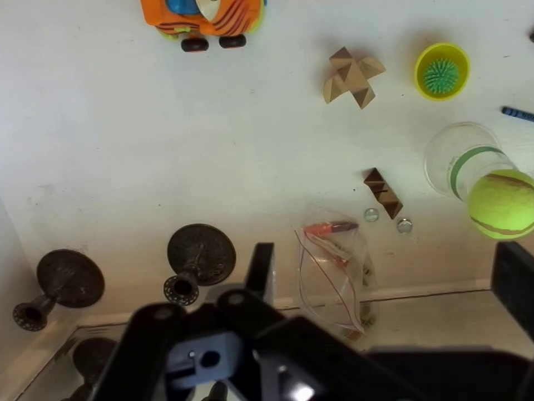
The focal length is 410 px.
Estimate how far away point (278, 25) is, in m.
0.449
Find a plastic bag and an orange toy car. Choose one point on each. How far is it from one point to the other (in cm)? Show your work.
Plastic bag: pixel (332, 248), depth ≈ 49.9 cm
Orange toy car: pixel (224, 18), depth ≈ 39.9 cm
Difference in the image plane ≈ 26.1 cm
Depth difference = 49.9 - 39.9 = 10.0 cm
Distance = √(difference in the image plane² + depth difference²) = √(26.1² + 10.0²) = 28.0 cm
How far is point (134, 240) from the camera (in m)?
0.552
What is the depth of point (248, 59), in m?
0.463
